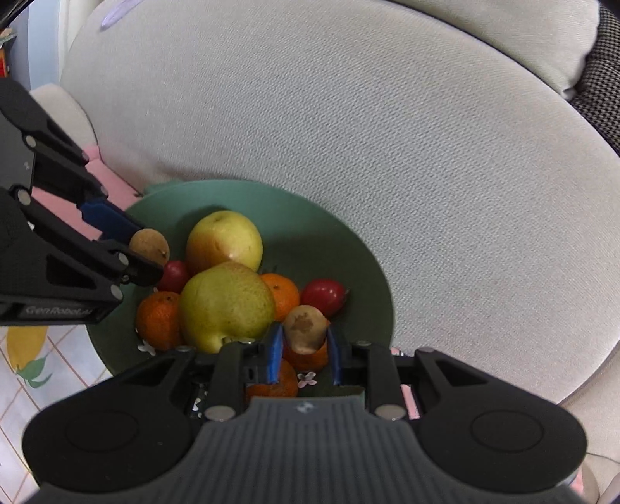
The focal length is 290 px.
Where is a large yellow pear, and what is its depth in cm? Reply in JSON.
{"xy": [227, 303], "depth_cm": 15.2}
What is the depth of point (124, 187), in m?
0.307
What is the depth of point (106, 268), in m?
0.100
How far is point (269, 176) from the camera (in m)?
0.240
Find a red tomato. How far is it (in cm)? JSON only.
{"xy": [326, 294], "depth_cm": 21.9}
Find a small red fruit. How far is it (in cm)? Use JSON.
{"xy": [175, 277], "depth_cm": 20.3}
